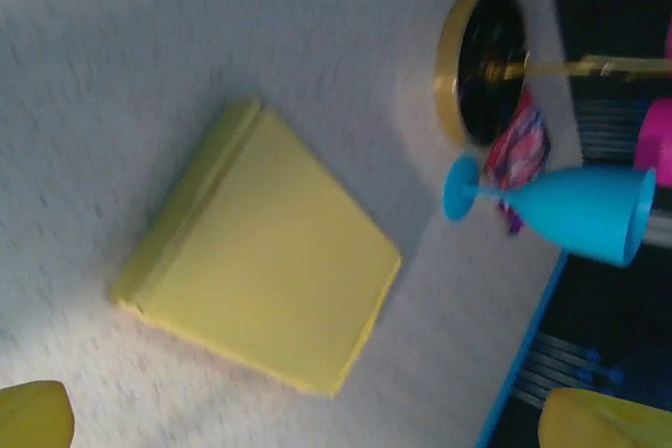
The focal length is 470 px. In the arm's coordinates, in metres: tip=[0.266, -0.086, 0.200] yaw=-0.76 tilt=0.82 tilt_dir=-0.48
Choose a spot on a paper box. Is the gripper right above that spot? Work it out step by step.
Paper box: pixel (263, 257)
Where the gripper would land: (21, 237)
Error right in the picture ~ 0.123 m
Error up in the picture ~ -0.031 m
Picture right, in the arm's axes = (cos(yaw), sin(yaw)) = (cos(-0.76), sin(-0.76)) = (0.725, -0.689)
Picture up, in the arm's axes = (-sin(yaw), cos(yaw)) = (0.689, 0.725)
Move = error right * picture right + error up * picture up = 0.123 * (0.725, -0.689) + (-0.031) * (0.689, 0.725) = (0.068, -0.107) m
Target = tip + move = (0.266, -0.086) + (0.068, -0.107) = (0.334, -0.193) m
Length of the move = sqrt(0.068**2 + (-0.107)**2) = 0.127 m
Lined up (within 0.02 m)? 0.127 >= 0.02, so no
